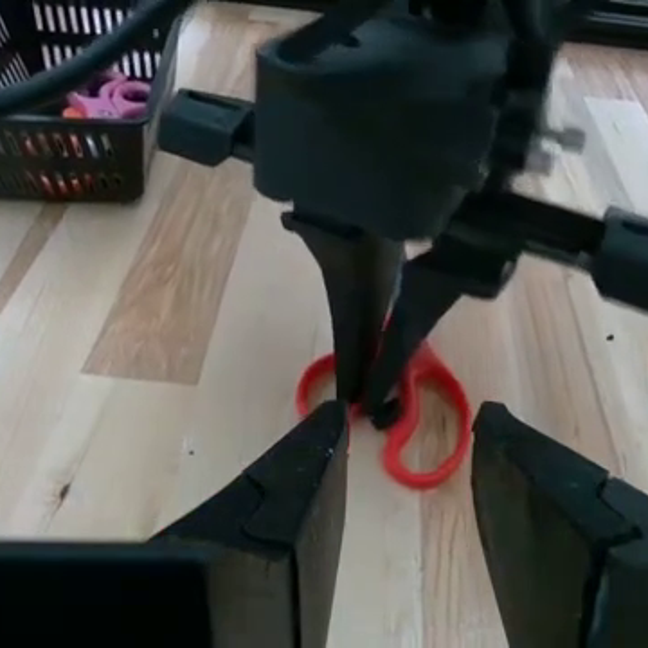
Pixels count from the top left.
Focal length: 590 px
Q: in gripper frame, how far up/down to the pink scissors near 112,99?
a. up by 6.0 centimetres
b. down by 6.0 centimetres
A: a
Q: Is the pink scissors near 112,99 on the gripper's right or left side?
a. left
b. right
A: a
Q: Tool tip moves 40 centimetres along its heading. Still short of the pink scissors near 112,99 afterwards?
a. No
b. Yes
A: a
